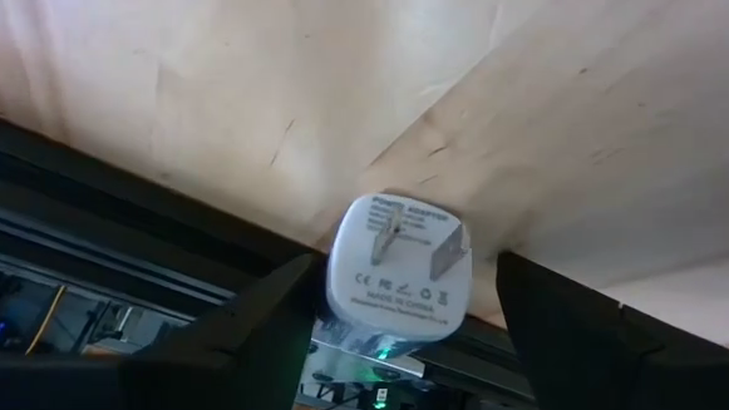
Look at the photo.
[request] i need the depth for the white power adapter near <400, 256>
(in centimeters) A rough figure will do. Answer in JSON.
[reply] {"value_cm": 9}
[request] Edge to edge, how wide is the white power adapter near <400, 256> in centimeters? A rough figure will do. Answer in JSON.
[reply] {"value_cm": 3}
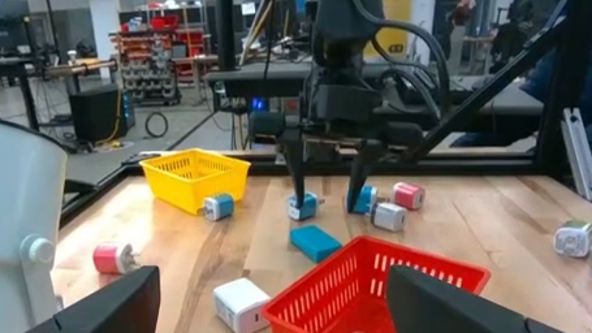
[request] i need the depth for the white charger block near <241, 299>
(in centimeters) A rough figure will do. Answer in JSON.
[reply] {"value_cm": 36}
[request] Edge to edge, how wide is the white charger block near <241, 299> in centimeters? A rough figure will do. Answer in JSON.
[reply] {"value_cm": 5}
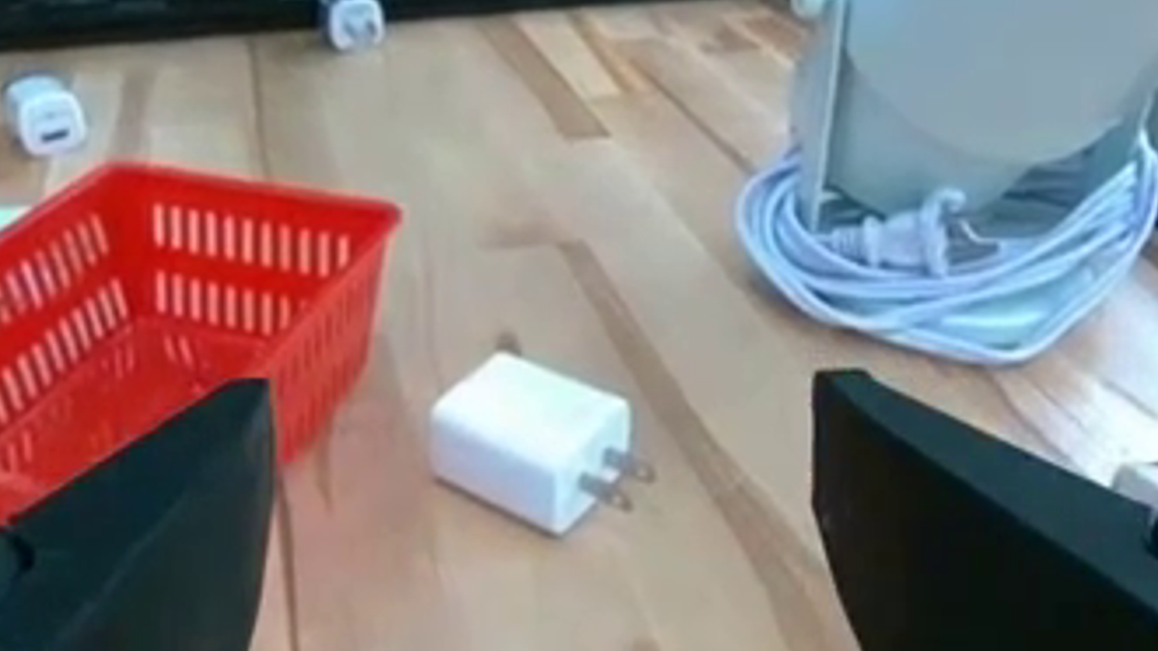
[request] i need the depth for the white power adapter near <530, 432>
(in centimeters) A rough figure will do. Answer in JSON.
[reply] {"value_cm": 31}
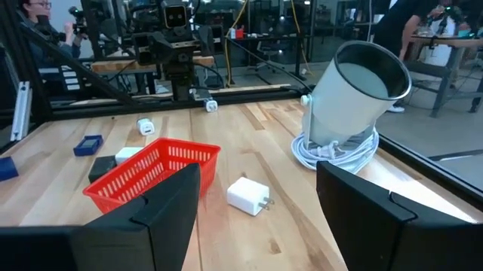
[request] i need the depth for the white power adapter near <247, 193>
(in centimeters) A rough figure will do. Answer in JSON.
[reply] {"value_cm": 32}
